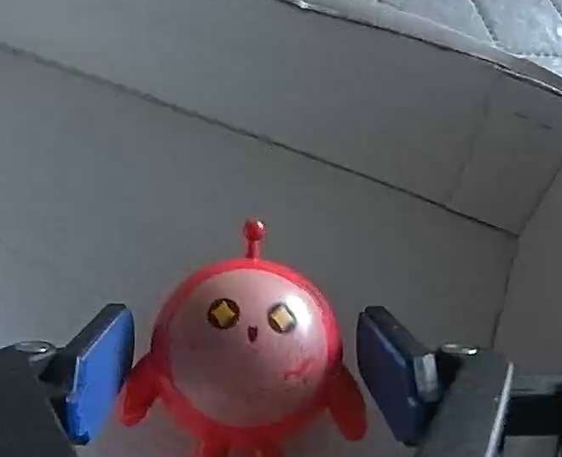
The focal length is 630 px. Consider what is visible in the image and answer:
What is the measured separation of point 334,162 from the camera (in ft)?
0.742

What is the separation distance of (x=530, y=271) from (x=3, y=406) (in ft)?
0.519

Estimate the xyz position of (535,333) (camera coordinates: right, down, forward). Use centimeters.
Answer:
(6.8, 2.9, 15.9)

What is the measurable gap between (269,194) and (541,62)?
0.159 meters

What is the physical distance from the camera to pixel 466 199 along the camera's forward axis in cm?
21.3

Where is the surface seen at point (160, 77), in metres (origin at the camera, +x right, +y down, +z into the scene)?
(-0.045, -0.056, 0.229)

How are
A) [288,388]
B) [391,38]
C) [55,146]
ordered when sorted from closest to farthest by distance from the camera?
[288,388]
[391,38]
[55,146]

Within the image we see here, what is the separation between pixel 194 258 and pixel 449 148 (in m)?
0.091

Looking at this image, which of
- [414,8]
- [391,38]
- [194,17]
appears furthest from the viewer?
[414,8]

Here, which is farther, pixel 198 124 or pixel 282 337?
pixel 198 124

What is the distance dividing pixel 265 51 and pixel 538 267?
0.357ft

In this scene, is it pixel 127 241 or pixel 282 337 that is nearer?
pixel 282 337

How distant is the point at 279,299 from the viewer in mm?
129

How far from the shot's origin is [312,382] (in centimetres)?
12.7

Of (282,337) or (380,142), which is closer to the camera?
(282,337)

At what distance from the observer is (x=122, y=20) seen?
212mm

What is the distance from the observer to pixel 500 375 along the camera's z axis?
3.61 inches

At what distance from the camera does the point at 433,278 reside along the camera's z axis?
209 millimetres

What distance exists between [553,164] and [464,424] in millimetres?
132

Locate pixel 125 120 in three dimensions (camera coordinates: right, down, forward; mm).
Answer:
(-60, -42, 238)

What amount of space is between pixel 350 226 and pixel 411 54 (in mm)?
67

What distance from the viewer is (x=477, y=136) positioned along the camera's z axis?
0.621ft

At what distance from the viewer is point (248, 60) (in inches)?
8.01
